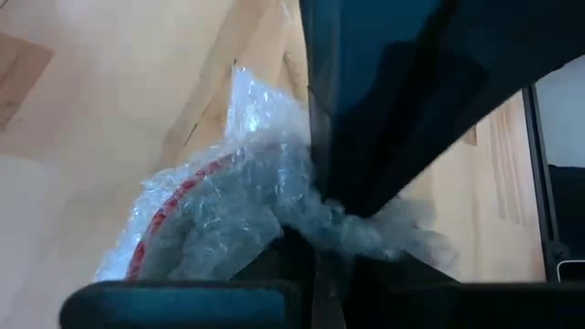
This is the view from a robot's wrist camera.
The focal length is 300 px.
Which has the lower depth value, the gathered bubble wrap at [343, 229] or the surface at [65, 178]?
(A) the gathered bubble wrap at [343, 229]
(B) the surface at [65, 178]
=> A
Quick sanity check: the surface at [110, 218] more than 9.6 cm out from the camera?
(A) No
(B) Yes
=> B
